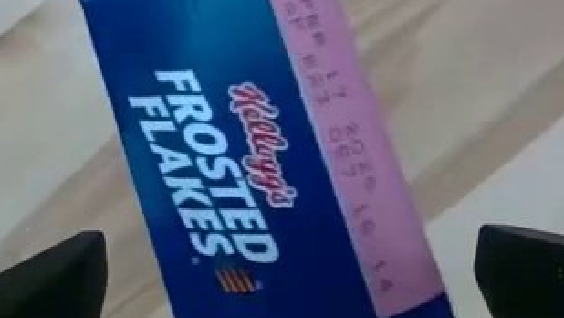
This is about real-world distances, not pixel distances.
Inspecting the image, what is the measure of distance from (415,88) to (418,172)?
30 millimetres

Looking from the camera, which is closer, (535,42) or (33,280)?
(33,280)

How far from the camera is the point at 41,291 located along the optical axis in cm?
7.9

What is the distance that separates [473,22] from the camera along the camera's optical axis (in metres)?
0.22

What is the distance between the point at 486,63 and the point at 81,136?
0.15 metres

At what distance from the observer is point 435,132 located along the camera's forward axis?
0.22 m

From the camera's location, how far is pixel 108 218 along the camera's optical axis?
21.2 centimetres

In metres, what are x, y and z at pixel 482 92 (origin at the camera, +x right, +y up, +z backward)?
(0.071, 0.024, -0.218)

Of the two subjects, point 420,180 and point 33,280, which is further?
point 420,180

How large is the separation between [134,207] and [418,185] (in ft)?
0.34

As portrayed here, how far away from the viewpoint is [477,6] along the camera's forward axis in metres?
0.22

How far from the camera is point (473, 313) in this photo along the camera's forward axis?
21.4 cm

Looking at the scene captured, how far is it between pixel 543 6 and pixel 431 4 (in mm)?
40

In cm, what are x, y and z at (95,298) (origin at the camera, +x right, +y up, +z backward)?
(-3.2, -2.4, -10.0)

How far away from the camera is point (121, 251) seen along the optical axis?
211 millimetres

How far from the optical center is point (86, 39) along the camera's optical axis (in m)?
0.21

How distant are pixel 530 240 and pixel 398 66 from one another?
0.434 ft

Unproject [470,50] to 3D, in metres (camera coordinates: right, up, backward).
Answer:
(0.067, 0.039, -0.218)

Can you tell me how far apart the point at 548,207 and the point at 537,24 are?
0.07 m

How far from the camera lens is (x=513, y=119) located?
0.22 metres
